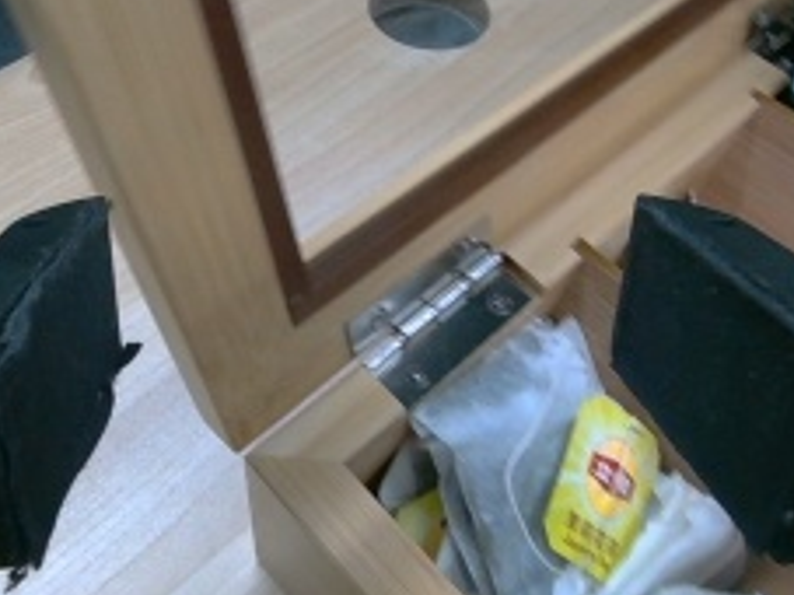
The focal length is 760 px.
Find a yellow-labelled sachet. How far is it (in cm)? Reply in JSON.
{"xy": [610, 463], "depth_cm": 15.1}
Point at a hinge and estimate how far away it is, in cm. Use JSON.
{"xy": [421, 330], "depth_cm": 14.5}
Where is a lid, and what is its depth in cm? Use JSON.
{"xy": [302, 148], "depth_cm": 26.9}
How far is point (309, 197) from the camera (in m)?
0.255
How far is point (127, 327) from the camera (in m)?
0.227
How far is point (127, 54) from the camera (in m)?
0.089
